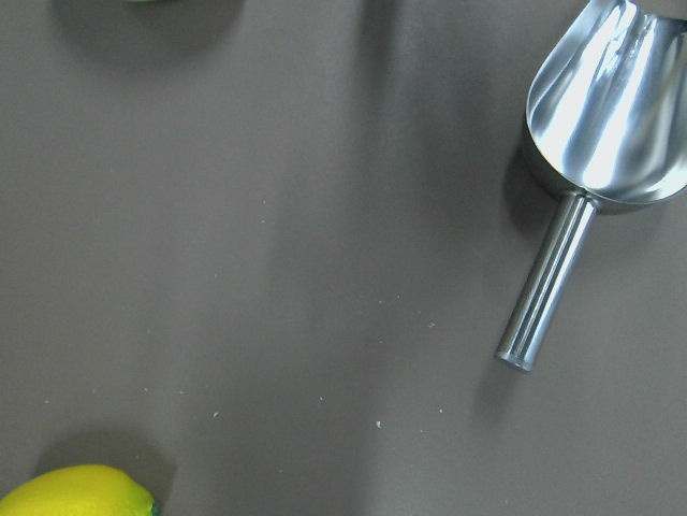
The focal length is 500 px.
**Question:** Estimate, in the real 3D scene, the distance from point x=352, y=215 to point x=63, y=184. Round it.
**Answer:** 19 cm

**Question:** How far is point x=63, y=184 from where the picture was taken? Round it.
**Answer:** 32 cm

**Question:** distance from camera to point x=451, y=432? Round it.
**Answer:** 29 cm

